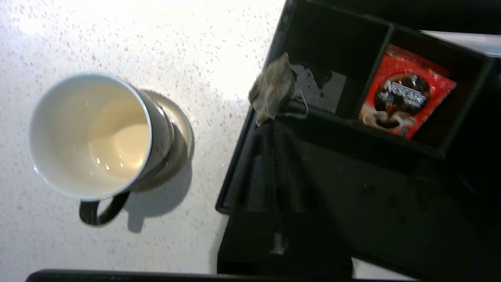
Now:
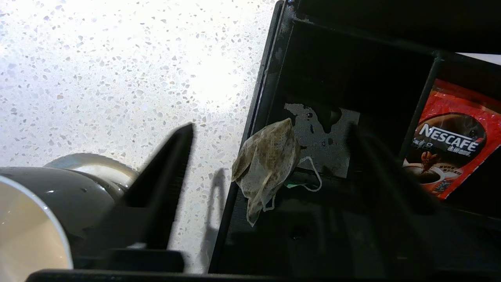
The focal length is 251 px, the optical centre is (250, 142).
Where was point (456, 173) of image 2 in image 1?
[410, 121]
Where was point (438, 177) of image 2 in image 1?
[398, 123]
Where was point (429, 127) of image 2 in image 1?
[391, 83]
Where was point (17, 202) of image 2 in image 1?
[103, 111]
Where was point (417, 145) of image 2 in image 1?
[382, 97]
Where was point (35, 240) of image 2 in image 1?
[108, 144]
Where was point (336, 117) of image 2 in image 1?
[327, 78]
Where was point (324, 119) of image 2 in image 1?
[318, 78]
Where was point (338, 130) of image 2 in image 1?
[328, 87]
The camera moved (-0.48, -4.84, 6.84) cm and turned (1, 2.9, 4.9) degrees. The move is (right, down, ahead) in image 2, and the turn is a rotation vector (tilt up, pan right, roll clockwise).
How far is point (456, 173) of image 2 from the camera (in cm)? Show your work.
Match in image 1: (410, 121)
Lens distortion: small
With the camera's turn undone = (410, 121) rotated by (-1, -2.9, -4.9) degrees = (390, 113)
Shift in x = 390 - 456 = -66 px
Pixels from centre = 390 - 250 = 140 px
Depth = (focal length * move right - pixels from centre * move ahead) / shift = (251 * (-0.48) - 140 * 6.84) / (-66) = (-120.48 - 957.6) / (-66) = -1078.08 / (-66) = 16.3 cm
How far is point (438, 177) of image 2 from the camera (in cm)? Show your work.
Match in image 1: (398, 123)
Lens distortion: small
With the camera's turn undone = (398, 123) rotated by (-1, -2.9, -4.9) degrees = (379, 116)
Shift in y = 116 - 177 = -61 px
Pixels from centre = 116 - 142 = -26 px
Depth = (focal length * move down - pixels from centre * move ahead) / shift = (251 * (-4.84) - (-26) * 6.84) / (-61) = (-1214.84 - (-177.84)) / (-61) = -1037 / (-61) = 17.0 cm
